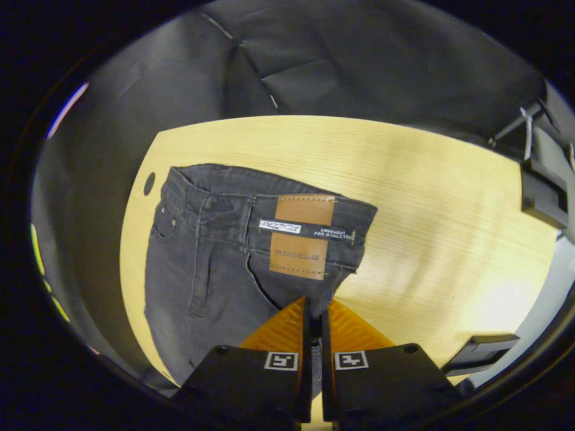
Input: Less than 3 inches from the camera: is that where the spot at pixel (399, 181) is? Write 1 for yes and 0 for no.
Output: 0
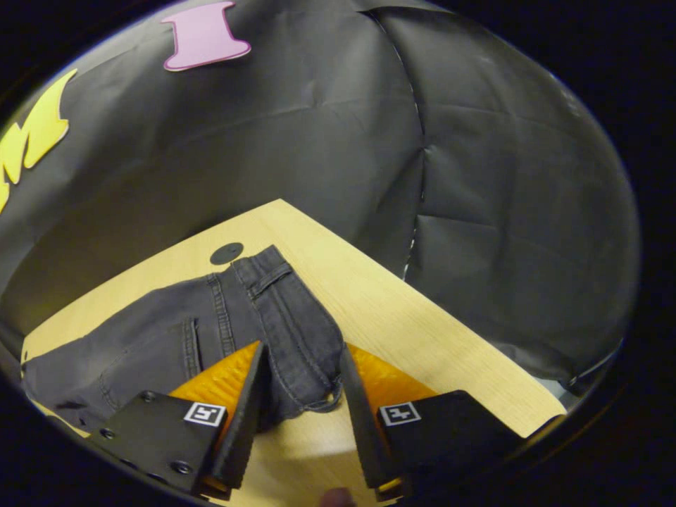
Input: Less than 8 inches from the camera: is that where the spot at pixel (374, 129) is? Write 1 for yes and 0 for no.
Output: 0
